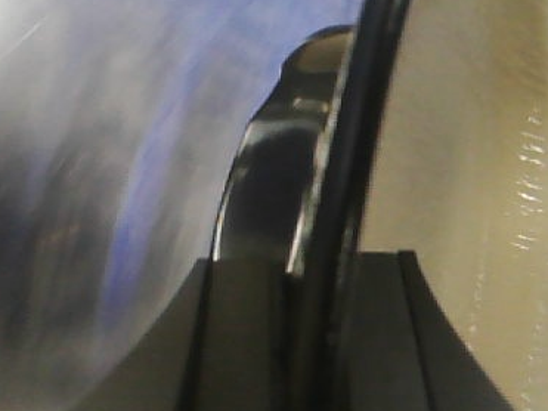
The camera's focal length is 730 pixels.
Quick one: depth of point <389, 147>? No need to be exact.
Relative to the camera, point <389, 147> sits at a depth of 0.15 metres.
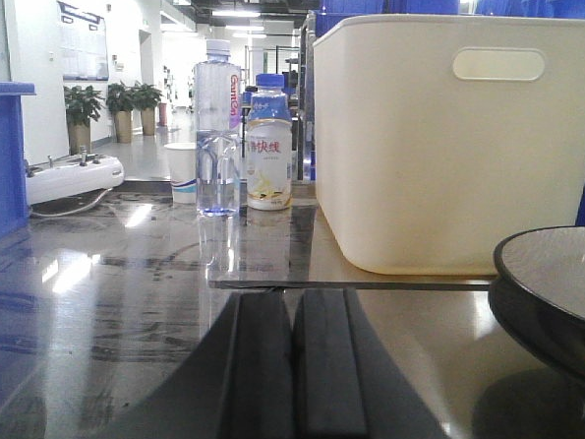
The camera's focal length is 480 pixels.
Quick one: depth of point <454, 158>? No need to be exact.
Relative to the camera, point <454, 158> sits at a depth of 0.42 metres.
